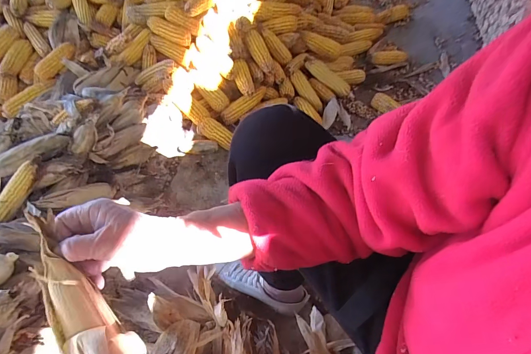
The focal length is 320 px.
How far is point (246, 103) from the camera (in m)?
0.98
